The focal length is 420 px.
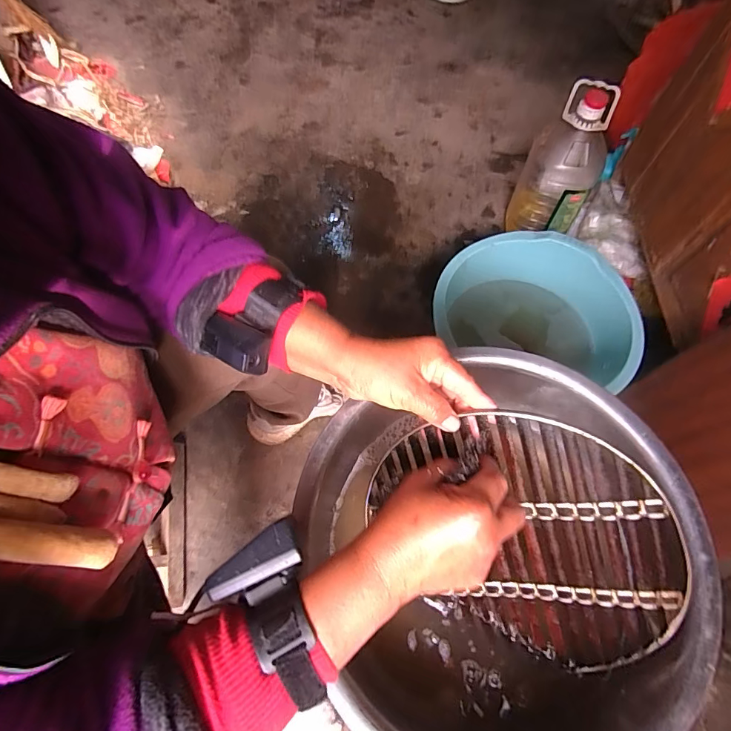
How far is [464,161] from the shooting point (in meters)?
1.23

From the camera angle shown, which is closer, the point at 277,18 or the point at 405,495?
the point at 405,495

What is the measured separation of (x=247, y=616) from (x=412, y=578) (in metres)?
0.11

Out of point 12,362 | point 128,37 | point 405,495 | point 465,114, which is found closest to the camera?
point 12,362

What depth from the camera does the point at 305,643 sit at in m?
0.25

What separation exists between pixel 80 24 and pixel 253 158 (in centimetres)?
105.5

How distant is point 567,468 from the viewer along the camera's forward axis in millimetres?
330

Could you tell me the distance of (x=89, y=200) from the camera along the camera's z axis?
0.26 m

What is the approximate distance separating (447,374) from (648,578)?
0.764 feet

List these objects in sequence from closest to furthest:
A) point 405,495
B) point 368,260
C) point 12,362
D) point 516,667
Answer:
point 12,362 < point 405,495 < point 516,667 < point 368,260

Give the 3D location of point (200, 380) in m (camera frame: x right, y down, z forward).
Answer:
(-0.183, 0.017, 0.467)

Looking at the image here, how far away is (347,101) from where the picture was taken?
1.34m

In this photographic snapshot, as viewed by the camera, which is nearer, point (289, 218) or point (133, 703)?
point (133, 703)

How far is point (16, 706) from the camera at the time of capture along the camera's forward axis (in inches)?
7.77

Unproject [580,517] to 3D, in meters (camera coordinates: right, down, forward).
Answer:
(0.174, 0.123, 0.340)

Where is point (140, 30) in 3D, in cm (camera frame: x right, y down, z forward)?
(-81.9, -122.2, 152.9)

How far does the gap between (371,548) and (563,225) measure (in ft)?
3.16

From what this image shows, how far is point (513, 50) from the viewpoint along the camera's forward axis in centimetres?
148.4

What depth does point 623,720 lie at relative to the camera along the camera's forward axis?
37.2 cm

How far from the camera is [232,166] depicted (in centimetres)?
120.4

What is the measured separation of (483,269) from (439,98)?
81.2 cm

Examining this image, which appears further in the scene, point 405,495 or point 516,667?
point 516,667

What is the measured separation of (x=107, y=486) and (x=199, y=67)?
63.72 inches
